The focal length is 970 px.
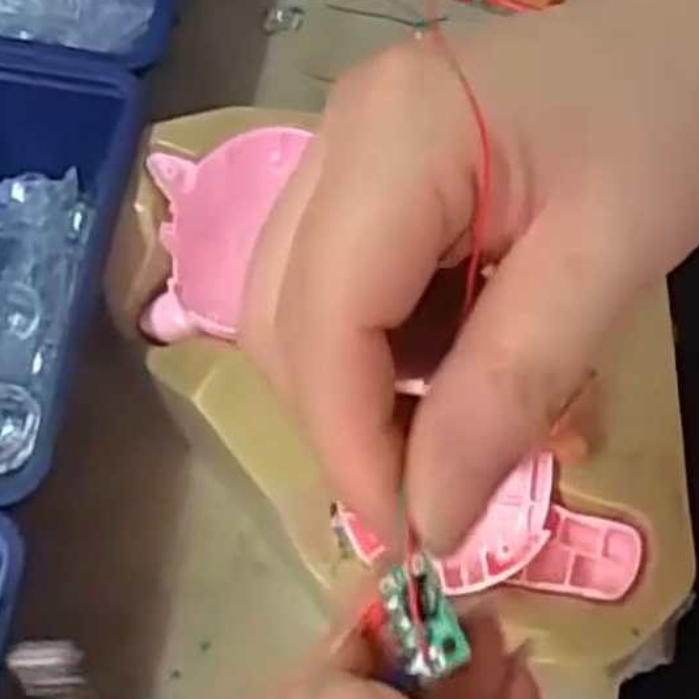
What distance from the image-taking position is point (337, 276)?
0.146 metres

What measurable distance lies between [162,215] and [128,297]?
0.030 meters

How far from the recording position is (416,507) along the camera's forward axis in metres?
0.149

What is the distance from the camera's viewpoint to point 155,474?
0.337 meters

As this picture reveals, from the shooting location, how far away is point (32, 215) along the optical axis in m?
0.354

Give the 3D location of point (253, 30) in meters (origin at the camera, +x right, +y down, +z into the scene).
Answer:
(-0.042, -0.136, 0.403)

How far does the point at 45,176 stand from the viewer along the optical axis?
36.7 cm

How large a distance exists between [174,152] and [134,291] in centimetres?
4.7

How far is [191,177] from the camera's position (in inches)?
12.66

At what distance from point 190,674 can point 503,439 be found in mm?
201

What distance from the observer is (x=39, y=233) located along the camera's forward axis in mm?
352

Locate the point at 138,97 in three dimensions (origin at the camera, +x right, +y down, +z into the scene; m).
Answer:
(-0.071, -0.086, 0.327)

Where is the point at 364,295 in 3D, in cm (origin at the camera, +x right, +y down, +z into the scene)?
(0.2, -0.9, 14.5)

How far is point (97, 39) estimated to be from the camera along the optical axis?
1.180 feet

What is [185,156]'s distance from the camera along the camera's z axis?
0.324 metres
